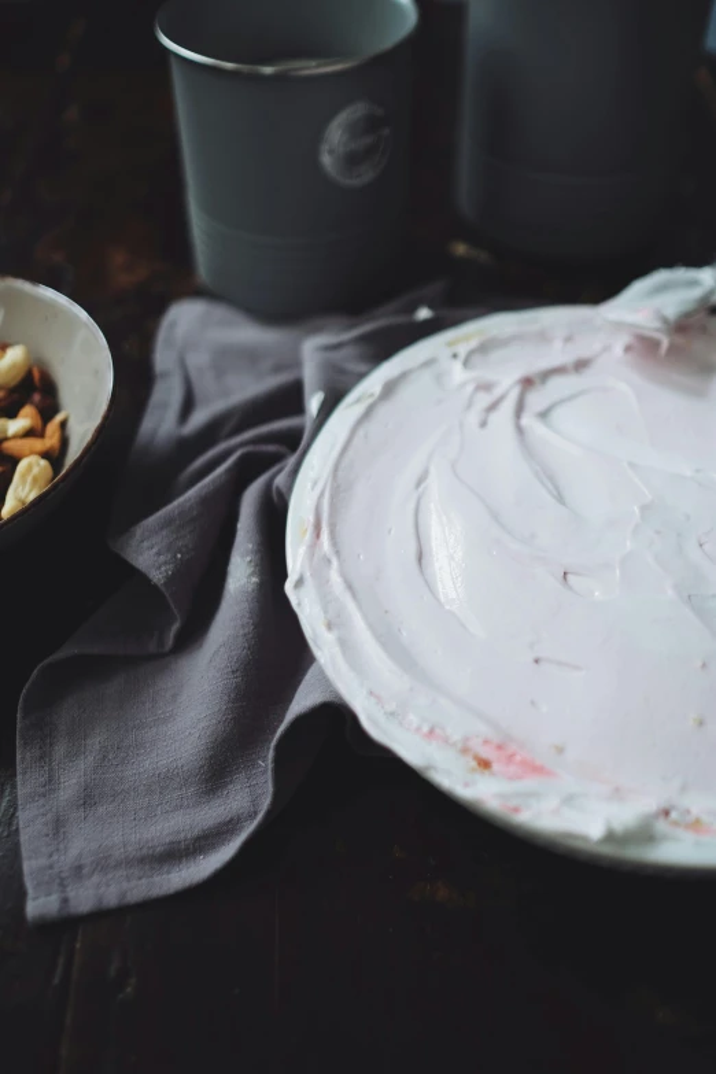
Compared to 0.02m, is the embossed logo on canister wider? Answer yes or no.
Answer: yes
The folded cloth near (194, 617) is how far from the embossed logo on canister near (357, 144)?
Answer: 0.260m
